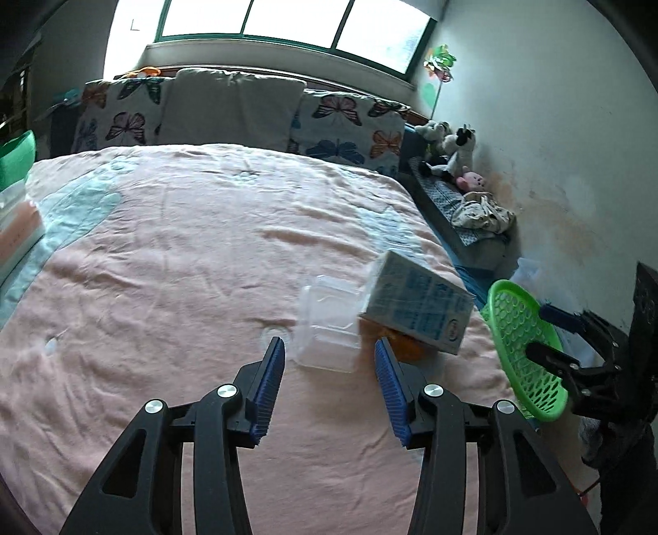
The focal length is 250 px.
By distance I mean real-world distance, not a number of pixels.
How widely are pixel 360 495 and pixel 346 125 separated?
116.9cm

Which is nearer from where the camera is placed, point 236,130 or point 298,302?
point 298,302

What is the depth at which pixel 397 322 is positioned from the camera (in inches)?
8.28

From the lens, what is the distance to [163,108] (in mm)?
711

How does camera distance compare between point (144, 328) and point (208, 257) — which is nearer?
point (144, 328)

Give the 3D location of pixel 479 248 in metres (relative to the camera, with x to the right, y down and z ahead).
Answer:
(0.628, -0.132, 0.914)

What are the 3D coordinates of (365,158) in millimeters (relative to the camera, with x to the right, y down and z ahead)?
(171, -556, 1058)

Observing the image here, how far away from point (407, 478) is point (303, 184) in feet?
1.356

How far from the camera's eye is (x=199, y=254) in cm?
23.9

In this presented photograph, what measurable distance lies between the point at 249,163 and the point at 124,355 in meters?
0.362

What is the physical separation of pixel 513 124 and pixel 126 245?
1476mm

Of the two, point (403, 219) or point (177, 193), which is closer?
point (177, 193)

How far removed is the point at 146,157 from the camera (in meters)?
0.338

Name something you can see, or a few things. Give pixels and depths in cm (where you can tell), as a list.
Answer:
- carton (415, 307): 21.3 cm
- clear plastic container (329, 325)

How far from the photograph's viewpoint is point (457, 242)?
993 mm

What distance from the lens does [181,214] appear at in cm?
26.8

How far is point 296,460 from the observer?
14.5 cm

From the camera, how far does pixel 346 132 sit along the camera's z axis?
0.972m
